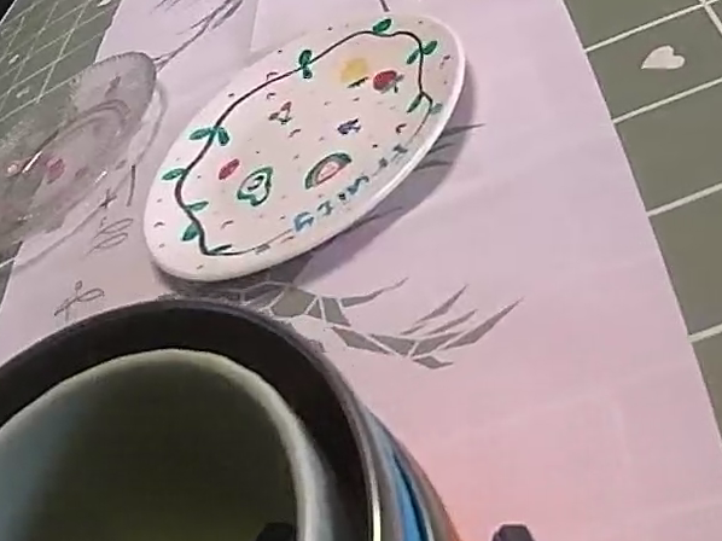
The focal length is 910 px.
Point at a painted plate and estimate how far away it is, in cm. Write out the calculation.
Pixel: (301, 145)
Endpoints: (161, 268), (438, 23)
Apparent size = sqrt((438 - 161)^2 + (268 - 23)^2) = 370 px
Actual size: about 14.6 cm
Depth = focal length * actual size / apparent size = 910 * 14.6 / 370 = 35.9 cm
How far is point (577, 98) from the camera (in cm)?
29.8
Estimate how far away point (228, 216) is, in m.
0.348
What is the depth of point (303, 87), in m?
0.384
